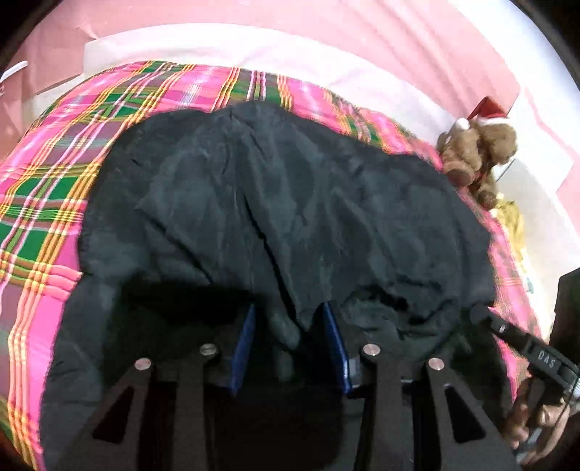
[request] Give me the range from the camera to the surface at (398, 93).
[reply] 56.2 centimetres
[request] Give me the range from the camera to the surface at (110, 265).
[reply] 9.5 centimetres
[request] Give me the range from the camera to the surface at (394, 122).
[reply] 63.1 centimetres
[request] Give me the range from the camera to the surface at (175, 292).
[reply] 10.7 centimetres
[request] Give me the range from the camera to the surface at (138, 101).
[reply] 27.0 centimetres
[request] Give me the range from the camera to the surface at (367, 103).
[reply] 60.9 centimetres
